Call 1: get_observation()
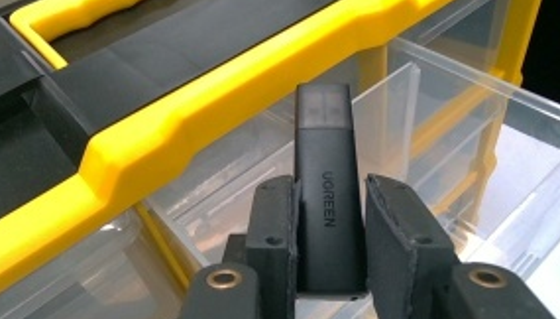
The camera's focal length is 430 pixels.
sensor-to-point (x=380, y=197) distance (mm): 92
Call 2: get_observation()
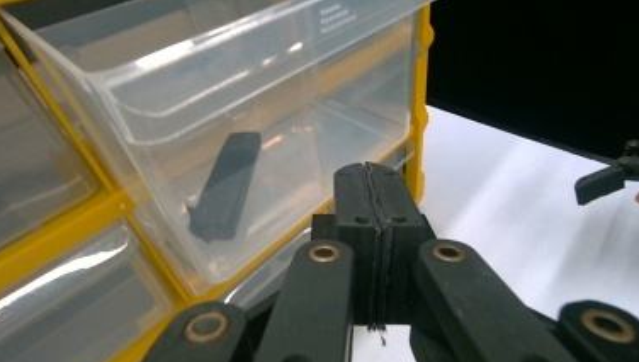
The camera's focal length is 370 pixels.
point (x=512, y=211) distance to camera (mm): 403
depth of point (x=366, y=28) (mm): 104
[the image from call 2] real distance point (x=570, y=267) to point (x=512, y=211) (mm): 79
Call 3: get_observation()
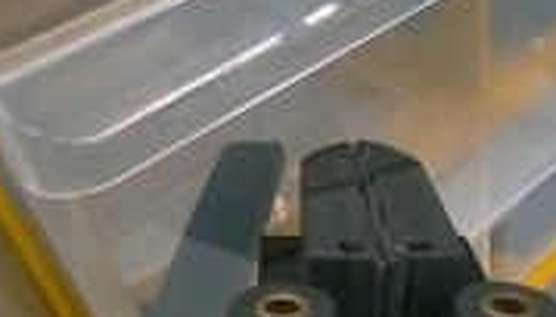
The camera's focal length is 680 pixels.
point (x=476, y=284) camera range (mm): 78
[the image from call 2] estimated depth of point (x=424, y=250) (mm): 75
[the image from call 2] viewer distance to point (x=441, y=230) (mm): 398
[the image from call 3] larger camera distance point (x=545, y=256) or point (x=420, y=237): point (x=545, y=256)
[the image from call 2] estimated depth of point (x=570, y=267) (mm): 345
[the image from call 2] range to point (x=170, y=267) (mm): 211
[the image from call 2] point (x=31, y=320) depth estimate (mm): 162
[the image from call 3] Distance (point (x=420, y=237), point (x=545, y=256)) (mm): 191
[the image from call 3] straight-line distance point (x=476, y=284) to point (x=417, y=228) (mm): 12
